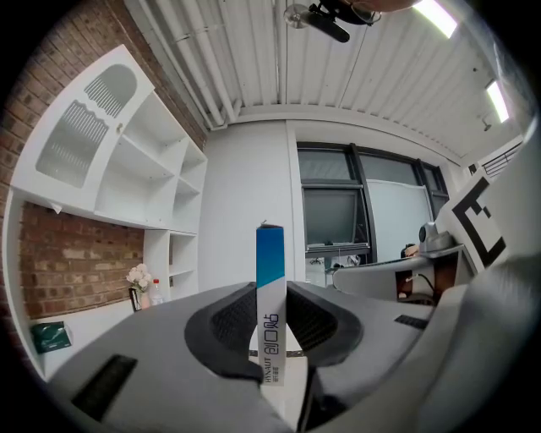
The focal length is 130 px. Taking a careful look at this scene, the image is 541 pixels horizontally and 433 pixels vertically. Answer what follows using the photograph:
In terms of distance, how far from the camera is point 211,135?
1557mm

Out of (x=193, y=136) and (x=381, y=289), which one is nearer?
(x=381, y=289)

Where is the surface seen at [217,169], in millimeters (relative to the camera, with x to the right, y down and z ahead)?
(-642, -545, 1408)

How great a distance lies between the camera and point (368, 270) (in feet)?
0.320

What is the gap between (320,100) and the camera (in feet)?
4.368

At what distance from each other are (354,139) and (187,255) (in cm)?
260.5

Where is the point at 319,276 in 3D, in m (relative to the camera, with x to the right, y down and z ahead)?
(0.576, 0.751, 1.407)

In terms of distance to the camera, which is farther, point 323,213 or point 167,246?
point 323,213

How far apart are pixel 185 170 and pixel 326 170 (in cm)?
175.4

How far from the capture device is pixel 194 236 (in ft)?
2.950

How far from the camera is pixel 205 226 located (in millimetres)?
1253

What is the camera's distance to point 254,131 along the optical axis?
153.2 cm

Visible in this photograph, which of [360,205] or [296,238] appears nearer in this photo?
[296,238]

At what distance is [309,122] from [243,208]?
1495 mm

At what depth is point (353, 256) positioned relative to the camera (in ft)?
4.729

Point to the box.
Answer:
(271, 296)

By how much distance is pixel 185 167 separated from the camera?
3.365ft

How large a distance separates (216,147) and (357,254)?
2319mm
